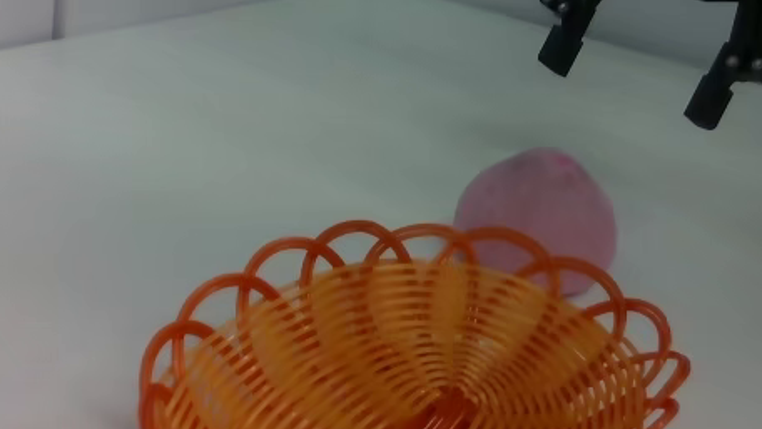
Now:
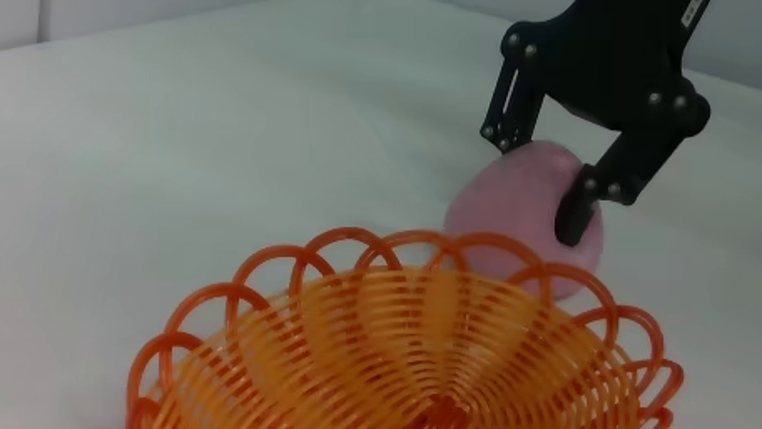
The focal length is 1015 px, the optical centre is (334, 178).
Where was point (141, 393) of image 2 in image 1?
[153, 378]
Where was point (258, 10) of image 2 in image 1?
[271, 8]
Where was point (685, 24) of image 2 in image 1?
moved
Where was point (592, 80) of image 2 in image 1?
moved
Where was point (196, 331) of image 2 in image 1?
[207, 320]
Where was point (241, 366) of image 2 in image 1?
[252, 355]
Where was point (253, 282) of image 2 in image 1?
[264, 273]
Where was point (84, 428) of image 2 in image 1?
[95, 414]
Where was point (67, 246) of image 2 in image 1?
[80, 237]
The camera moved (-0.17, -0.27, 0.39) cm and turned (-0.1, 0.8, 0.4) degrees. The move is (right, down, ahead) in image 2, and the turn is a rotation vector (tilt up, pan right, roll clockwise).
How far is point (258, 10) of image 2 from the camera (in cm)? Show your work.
Same point in image 1: (271, 8)
Lens distortion: small
Without the rotation = (271, 8) rotated by (0.1, -0.8, -0.4) degrees = (256, 7)
Parallax in y = 7 - 10 = -3 px, too small to triangulate
Depth by eye: about 77.1 cm
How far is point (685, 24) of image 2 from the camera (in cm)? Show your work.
Same point in image 1: it moved, so can't triangulate
Depth by eye: about 35.4 cm
